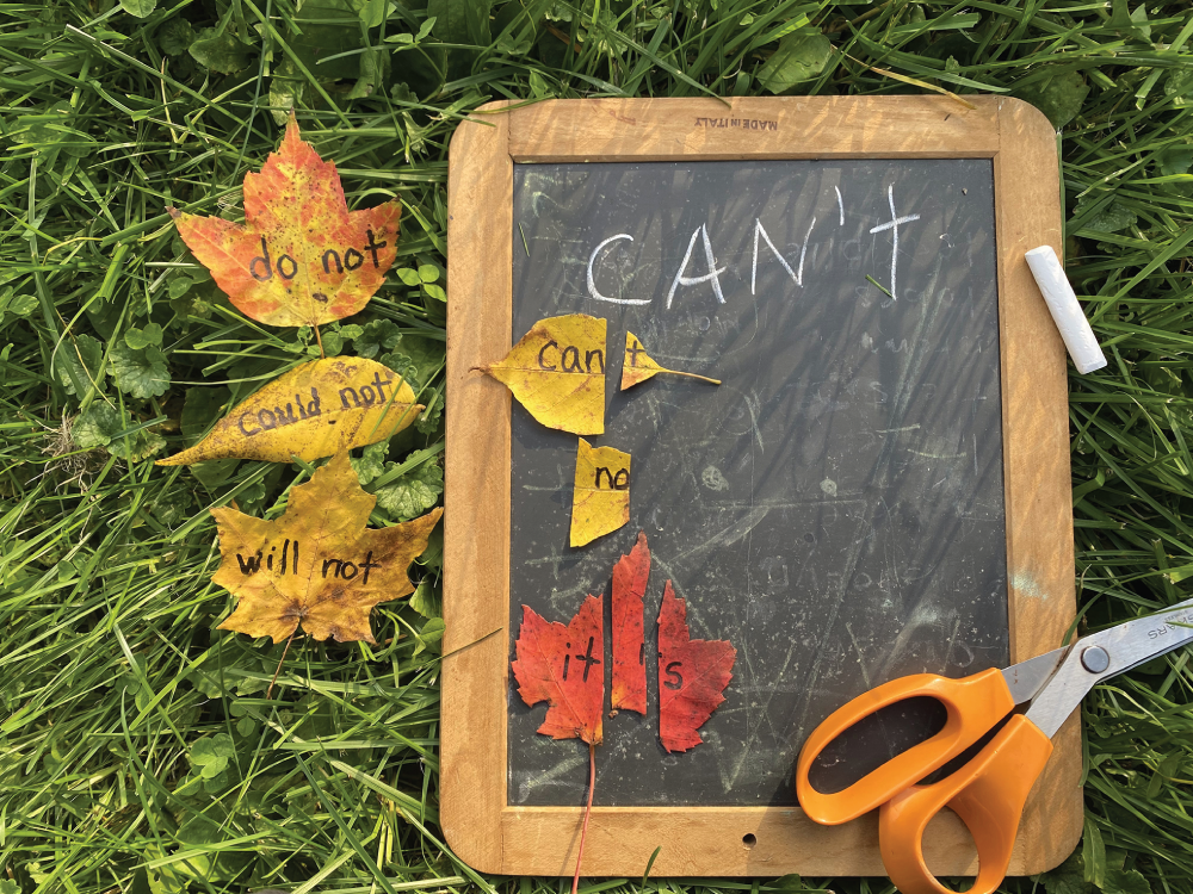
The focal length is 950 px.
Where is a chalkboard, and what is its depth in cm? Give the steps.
Position in the image: (762, 466)
Edges: (685, 871), (816, 103)
Span in the image = √((816 - 685)² + (871 - 103)²) = 779 px
Physical span ≈ 28.5 cm
Depth = focal length · physical span / span in the image = 950 · 28.5 / 779 = 34.8 cm
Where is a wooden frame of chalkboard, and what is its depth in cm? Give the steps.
Position in the image: (488, 472)
Edges: (637, 871), (816, 97)
Span in the image = √((816 - 637)² + (871 - 97)²) = 794 px
Physical span ≈ 29.1 cm
Depth = focal length · physical span / span in the image = 950 · 29.1 / 794 = 34.8 cm
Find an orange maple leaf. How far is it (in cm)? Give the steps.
Position in the image: (316, 559)
Edges: (221, 585), (438, 521)
Span in the image = √((438 - 221)² + (585 - 521)²) = 226 px
Physical span ≈ 8.3 cm
Depth = focal length · physical span / span in the image = 950 · 8.3 / 226 = 34.9 cm
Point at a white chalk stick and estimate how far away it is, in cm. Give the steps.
Position in the image: (1065, 310)
Edges: (1036, 248), (1093, 370)
Span in the image = √((1093 - 1036)² + (370 - 248)²) = 135 px
Physical span ≈ 4.8 cm
Depth = focal length · physical span / span in the image = 950 · 4.8 / 135 = 33.8 cm
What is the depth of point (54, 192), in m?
0.37
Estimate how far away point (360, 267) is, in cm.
35.4
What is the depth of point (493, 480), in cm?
34.6
